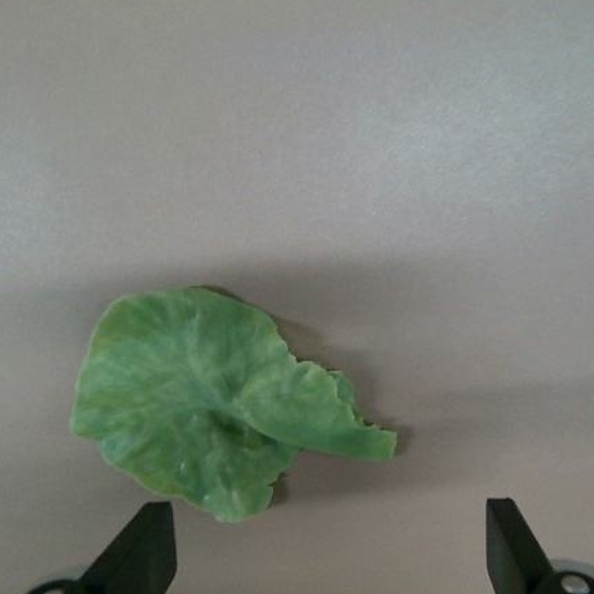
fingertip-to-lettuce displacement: 0.07 meters to the left, 0.01 meters up, 0.09 meters forward.
